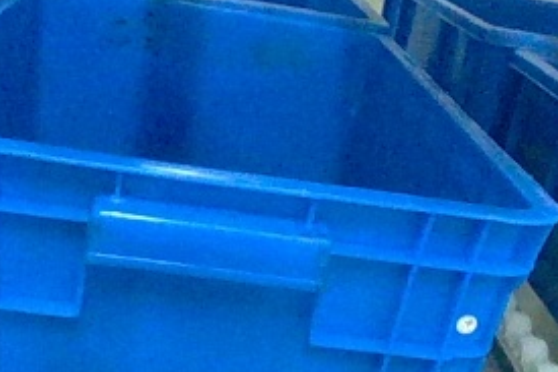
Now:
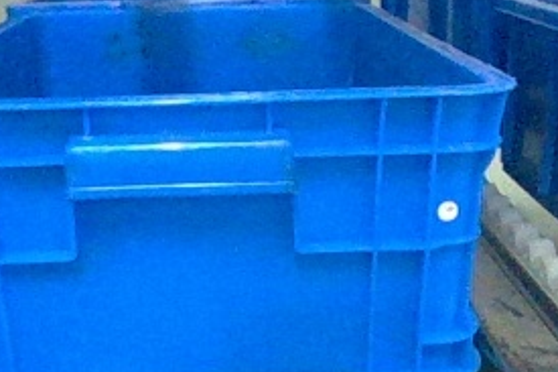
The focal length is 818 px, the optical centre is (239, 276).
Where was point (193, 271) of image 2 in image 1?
[199, 344]
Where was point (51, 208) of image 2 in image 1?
[62, 260]
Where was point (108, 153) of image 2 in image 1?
[138, 222]
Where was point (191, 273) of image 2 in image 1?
[196, 346]
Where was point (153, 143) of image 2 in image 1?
[187, 219]
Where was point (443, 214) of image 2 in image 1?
[461, 327]
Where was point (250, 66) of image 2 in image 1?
[253, 73]
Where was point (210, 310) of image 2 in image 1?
out of view
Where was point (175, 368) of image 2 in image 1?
out of view
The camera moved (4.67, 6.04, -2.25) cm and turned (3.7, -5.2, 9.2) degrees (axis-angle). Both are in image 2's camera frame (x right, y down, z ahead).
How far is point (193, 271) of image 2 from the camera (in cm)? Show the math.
Same point in image 1: (199, 344)
Lens distortion: small
With the camera's turn undone = (199, 344) rotated by (-3.7, 5.2, -9.2) degrees = (289, 397)
Parallax in y = 397 - 271 = 126 px
Pixels from centre = 397 - 276 = 121 px
Depth = (focal length * move down - pixels from centre * move ahead) / parallax = (818 * 6.04 - 121 * (-2.25)) / 126 = (4940.72 - (-272.25)) / 126 = 5212.97 / 126 = 41.4 cm
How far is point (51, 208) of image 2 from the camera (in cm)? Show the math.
Same point in image 1: (62, 260)
Lens distortion: small
With the camera's turn undone = (62, 260) rotated by (-3.7, 5.2, -9.2) degrees = (142, 335)
Parallax in y = 335 - 208 = 127 px
Pixels from centre = 335 - 276 = 59 px
Depth = (focal length * move down - pixels from centre * move ahead) / parallax = (818 * 6.04 - 59 * (-2.25)) / 127 = (4940.72 - (-132.75)) / 127 = 5073.47 / 127 = 39.9 cm
